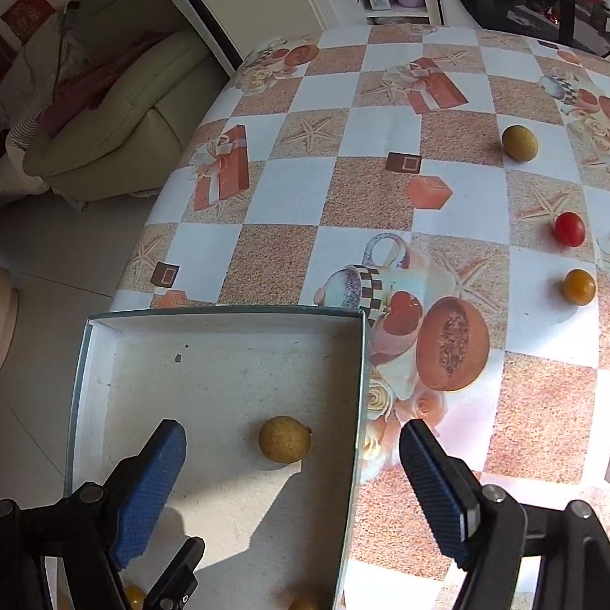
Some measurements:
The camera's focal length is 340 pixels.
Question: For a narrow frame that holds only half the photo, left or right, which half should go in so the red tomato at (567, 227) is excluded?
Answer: left

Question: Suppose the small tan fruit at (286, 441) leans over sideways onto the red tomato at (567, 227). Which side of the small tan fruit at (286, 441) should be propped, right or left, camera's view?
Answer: right

